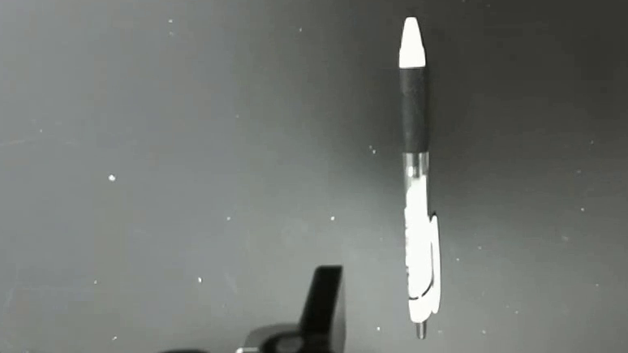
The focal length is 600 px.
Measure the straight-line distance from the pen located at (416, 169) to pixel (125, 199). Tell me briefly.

A straight line from the pen located at (416, 169) to pixel (125, 199) would be 131 mm long.

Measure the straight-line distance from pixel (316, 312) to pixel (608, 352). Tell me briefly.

A straight line from pixel (316, 312) to pixel (608, 352) would be 191 mm long.

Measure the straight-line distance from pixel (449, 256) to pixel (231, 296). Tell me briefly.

A straight line from pixel (449, 256) to pixel (231, 296) would be 103 mm long.

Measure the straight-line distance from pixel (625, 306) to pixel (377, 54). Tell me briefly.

A straight line from pixel (625, 306) to pixel (377, 54) would be 157 mm long.

